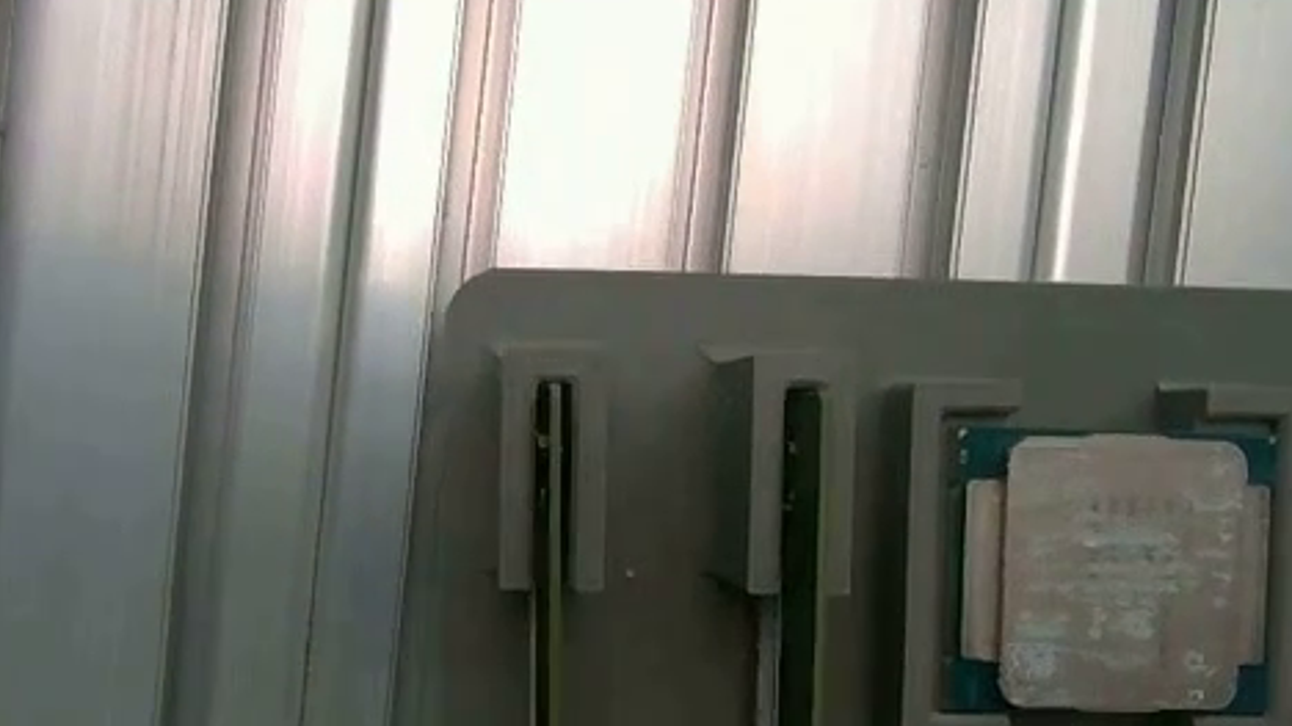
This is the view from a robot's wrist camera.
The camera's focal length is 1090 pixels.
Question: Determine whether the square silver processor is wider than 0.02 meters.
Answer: yep

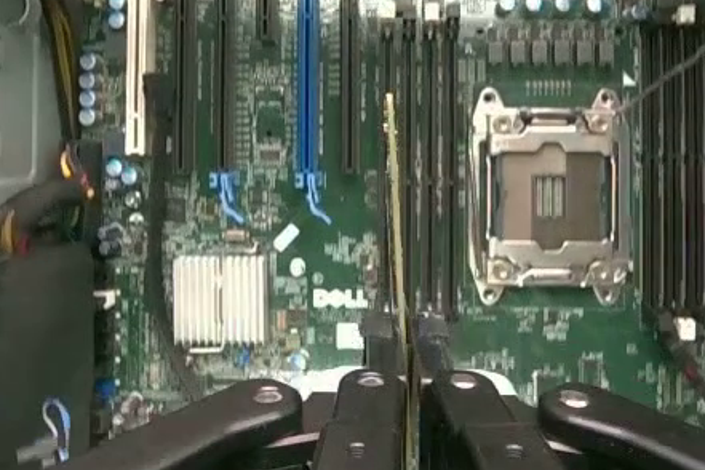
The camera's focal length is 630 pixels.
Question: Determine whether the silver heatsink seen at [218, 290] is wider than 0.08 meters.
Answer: nope

